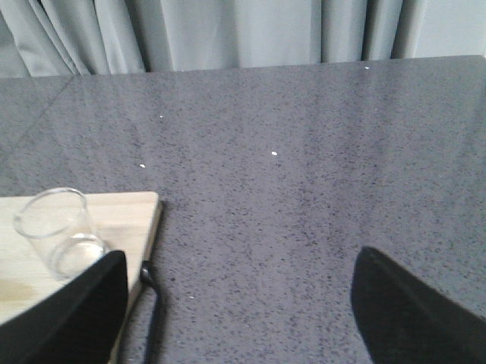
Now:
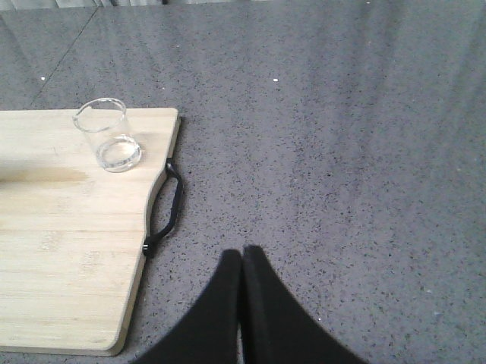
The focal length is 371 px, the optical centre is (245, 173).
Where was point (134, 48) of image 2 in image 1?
[110, 119]
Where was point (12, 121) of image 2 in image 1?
out of view
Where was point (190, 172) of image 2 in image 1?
[173, 279]
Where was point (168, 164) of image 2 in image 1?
[144, 271]
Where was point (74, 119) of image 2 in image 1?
[16, 219]
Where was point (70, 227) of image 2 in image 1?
out of view
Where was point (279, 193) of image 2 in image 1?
[292, 309]
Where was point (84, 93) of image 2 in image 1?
[47, 174]
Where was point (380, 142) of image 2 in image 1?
[412, 230]
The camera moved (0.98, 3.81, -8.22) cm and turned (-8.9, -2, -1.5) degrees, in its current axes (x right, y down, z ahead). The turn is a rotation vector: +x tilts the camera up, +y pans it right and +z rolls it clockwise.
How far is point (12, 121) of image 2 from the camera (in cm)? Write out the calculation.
Match in image 1: out of view, so can't triangulate
Depth by eye ~ 45.1 cm
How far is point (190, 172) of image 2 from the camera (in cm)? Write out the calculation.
Match in image 1: (173, 279)
Lens distortion: small
With the camera's turn undone = (173, 279) rotated by (8.9, 2, 1.5) degrees = (186, 217)
Disparity in y = 217 - 172 = 45 px
Pixels from centre = 217 - 173 = 44 px
Depth = (focal length * move down - pixels from centre * move ahead) / disparity = (371 * 3.81 - 44 * (-8.22)) / 45 = (1413.51 - (-361.68)) / 45 = 1775.19 / 45 = 39.4 cm
